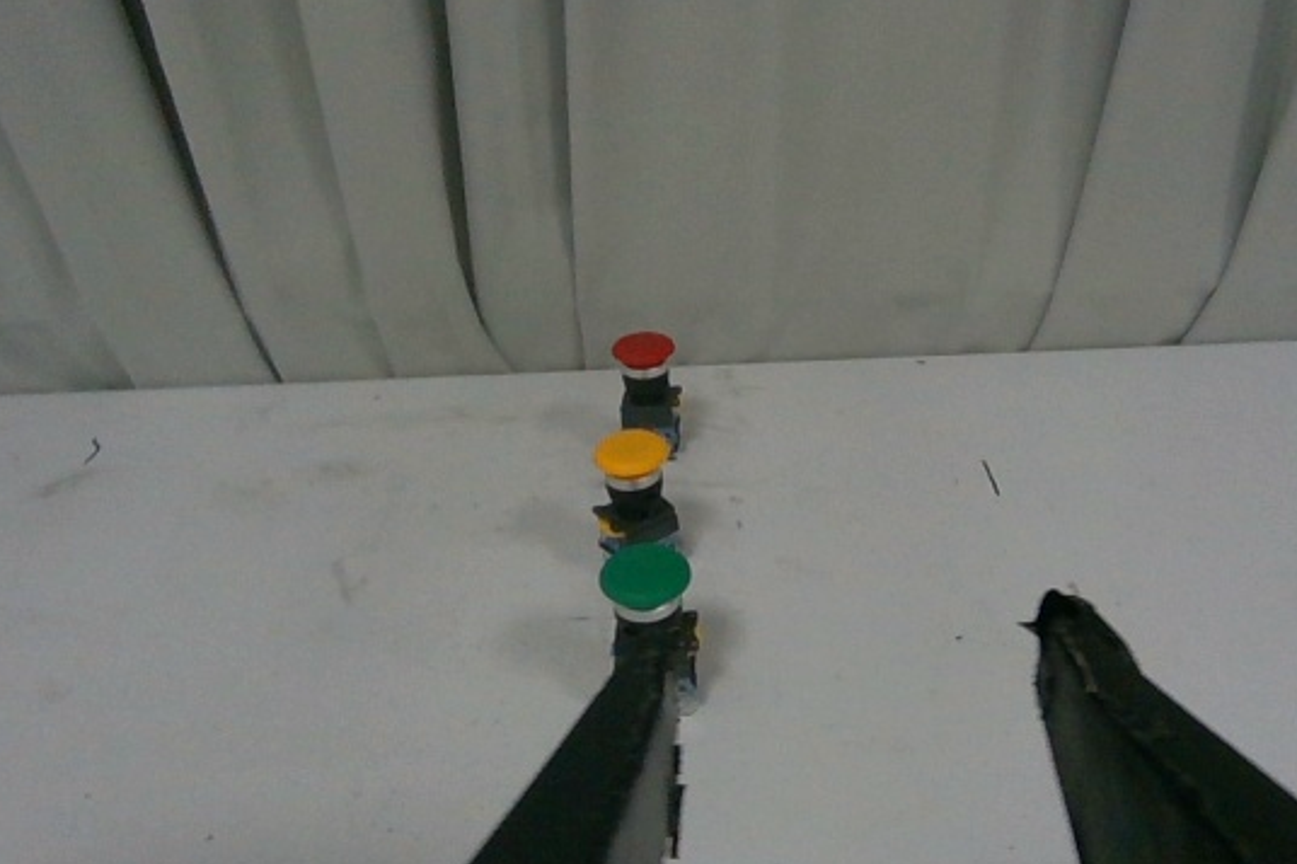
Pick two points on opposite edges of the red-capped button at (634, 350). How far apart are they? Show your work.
True span ≈ 3.7 cm
Edge pixels: (613, 350), (673, 350)
Span in the image = 673 − 613 = 60 px
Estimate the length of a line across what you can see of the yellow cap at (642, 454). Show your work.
True span ≈ 3.7 cm
Edge pixels: (596, 454), (669, 454)
Span in the image = 669 − 596 = 73 px
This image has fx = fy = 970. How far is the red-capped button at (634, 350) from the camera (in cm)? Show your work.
Depth = focal length × true span / span in the image = 970 × 3.7 / 60 = 59.8 cm
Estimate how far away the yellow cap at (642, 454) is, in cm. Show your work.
Depth = focal length × true span / span in the image = 970 × 3.7 / 73 = 49.2 cm
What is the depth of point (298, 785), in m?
0.413
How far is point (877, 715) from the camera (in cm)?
43.3
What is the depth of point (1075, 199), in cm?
65.2
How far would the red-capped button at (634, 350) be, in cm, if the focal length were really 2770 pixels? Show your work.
Depth = focal length × true span / span in the image = 2770 × 3.7 / 60 = 170.8 cm
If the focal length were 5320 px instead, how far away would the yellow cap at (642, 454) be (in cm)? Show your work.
Depth = focal length × true span / span in the image = 5320 × 3.7 / 73 = 269.6 cm
